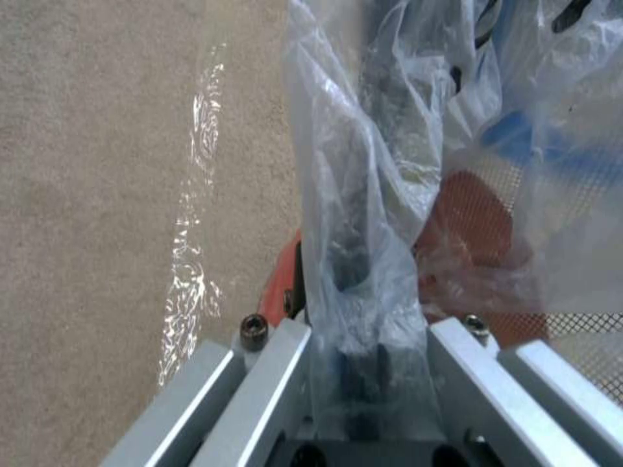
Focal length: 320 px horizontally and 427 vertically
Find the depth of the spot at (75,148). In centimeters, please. 40.0 centimeters, roughly.
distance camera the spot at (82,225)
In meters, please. The spot at (82,225) sits about 0.375 meters away.
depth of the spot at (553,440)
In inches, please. Maybe 2.3 inches.
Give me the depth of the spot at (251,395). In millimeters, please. 70 millimeters from the camera.
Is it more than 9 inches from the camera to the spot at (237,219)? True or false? true
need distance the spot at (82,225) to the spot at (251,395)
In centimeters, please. approx 40.3 centimeters
